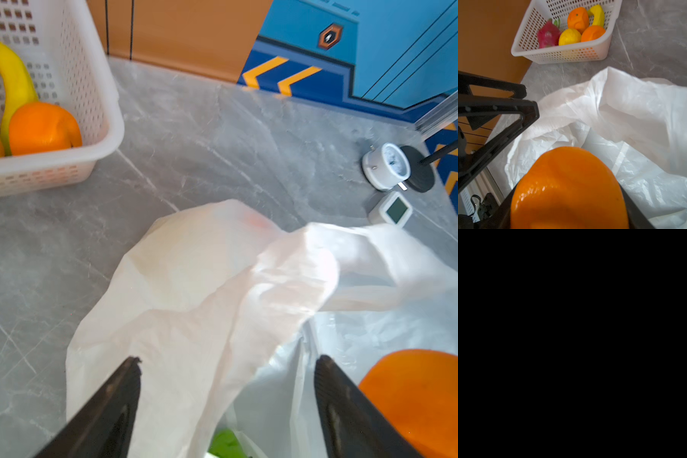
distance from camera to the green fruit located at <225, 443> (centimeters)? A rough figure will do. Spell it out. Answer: twenty-five centimetres
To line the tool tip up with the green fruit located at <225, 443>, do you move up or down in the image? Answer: down
